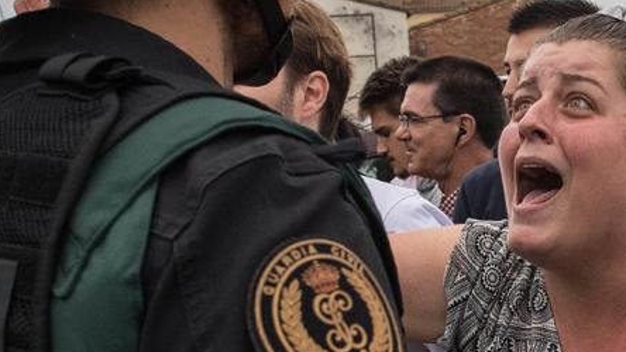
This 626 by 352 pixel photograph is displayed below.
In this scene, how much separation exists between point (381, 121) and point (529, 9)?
2.30 m

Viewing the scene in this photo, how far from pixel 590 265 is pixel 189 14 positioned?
1.32 metres

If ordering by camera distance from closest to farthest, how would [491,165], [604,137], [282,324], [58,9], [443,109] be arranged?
[282,324] < [58,9] < [604,137] < [491,165] < [443,109]

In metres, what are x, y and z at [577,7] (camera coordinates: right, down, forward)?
(1.20, -0.76, 5.18)

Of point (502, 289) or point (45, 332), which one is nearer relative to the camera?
point (45, 332)

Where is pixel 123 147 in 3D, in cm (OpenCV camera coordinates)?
(-20, -3, 125)

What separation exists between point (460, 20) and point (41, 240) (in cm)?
3172

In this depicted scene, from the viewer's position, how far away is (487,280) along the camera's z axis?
265 centimetres

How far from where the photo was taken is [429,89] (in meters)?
5.82

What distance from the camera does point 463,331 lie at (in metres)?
2.61

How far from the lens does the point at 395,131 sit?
21.7 feet

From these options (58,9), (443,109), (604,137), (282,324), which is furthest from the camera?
(443,109)

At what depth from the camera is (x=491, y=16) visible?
31.6 metres

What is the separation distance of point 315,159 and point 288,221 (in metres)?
0.11

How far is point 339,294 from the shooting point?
1.17m

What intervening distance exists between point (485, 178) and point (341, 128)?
1190 millimetres

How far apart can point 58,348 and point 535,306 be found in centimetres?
158

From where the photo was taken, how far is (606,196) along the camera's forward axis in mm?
2533

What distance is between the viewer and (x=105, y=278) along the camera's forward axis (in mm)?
1190

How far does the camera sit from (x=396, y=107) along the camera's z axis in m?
7.38

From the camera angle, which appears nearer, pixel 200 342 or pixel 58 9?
pixel 200 342

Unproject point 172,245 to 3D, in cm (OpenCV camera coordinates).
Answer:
(-14, 7, 117)

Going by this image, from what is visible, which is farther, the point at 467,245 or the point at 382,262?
the point at 467,245
